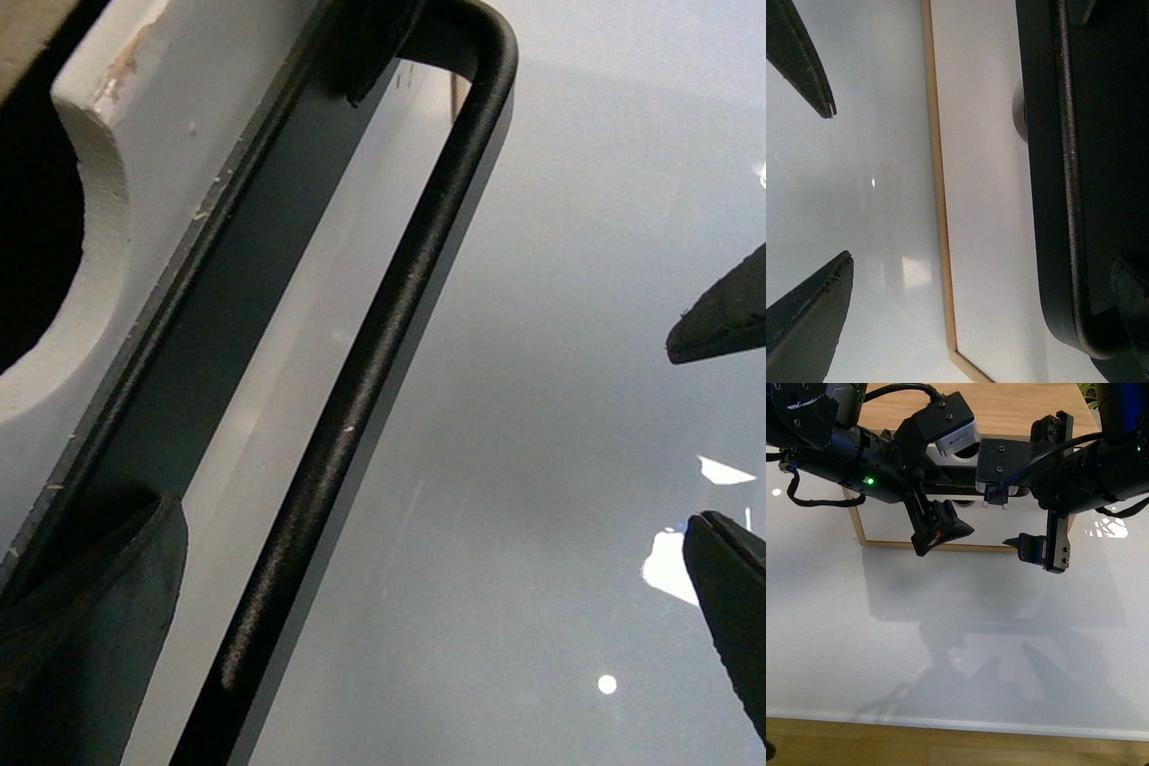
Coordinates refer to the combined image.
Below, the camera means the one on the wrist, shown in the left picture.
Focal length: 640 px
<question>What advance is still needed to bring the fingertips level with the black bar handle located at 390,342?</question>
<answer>Counting only the direction the gripper points, the black bar handle located at 390,342 is ahead of the jaw tips by 6 millimeters.</answer>
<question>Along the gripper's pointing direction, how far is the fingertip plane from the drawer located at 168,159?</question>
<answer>The along-axis distance from the fingertips to the drawer located at 168,159 works out to 13 millimeters.</answer>
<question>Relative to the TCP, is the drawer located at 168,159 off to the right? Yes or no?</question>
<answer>no</answer>
